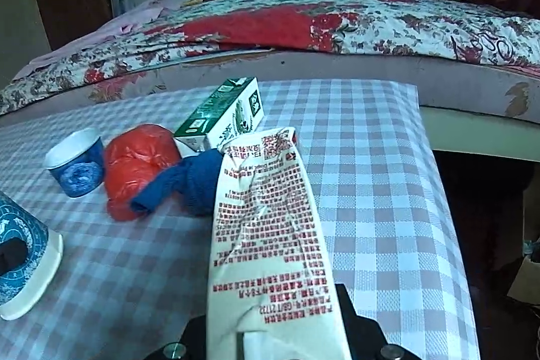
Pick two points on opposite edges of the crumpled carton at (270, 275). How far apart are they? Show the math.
Real size ≈ 3.7 cm
Endpoints: (207, 289), (330, 263)
Size in pixels = √((330 − 207)² + (289 − 263)²) = 126 px
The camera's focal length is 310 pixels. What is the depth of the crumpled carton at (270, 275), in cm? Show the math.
Distance from the camera = focal length × real size ÷ size in pixels = 310 × 3.7 ÷ 126 = 9.1 cm
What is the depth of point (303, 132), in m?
0.326
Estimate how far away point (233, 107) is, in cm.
28.3
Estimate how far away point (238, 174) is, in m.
0.121
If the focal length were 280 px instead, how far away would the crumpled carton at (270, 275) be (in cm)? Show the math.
Distance from the camera = focal length × real size ÷ size in pixels = 280 × 3.7 ÷ 126 = 8.2 cm
